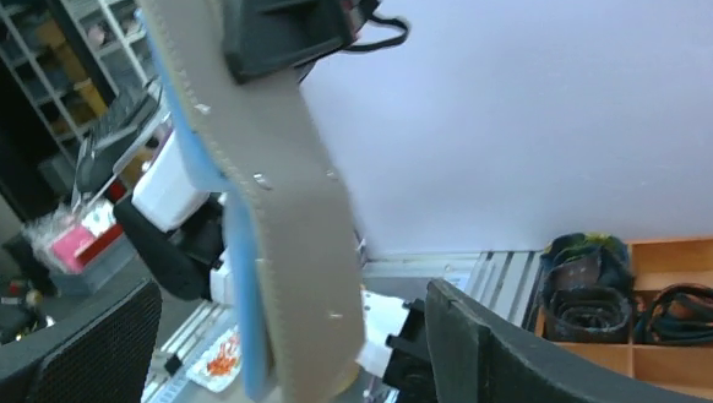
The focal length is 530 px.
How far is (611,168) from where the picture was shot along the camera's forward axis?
65.6 centimetres

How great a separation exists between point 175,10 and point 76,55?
4.66 m

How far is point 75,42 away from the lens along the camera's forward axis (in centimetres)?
404.5

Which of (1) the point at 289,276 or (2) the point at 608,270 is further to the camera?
(2) the point at 608,270

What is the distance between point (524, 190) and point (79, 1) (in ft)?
14.08

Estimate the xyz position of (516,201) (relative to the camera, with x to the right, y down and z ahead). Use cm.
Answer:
(21.5, 0.1, 73.6)

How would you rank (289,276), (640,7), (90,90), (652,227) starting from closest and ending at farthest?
(289,276)
(640,7)
(652,227)
(90,90)

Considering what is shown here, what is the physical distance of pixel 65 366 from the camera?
3.42 inches

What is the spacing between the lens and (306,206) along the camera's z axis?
0.18 metres

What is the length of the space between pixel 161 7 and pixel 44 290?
4109mm

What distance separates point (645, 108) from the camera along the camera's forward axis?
60.5 cm

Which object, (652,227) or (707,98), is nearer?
(707,98)

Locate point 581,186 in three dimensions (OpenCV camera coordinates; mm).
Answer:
(280, -18, 685)

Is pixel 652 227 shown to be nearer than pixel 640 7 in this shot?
No

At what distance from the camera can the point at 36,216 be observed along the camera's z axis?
148.88 inches

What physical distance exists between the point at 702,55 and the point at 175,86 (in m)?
0.58

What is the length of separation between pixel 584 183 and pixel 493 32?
22.0cm

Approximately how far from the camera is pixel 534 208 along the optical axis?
730mm

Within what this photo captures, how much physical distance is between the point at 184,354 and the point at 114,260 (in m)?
2.94

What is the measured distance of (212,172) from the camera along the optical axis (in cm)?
15.5

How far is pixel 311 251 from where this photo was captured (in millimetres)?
178

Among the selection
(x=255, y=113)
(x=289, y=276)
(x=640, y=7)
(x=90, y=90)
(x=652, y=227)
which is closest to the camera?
(x=289, y=276)

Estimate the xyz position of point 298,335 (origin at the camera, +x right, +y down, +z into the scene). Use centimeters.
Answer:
(-1.8, 4.1, 15.9)
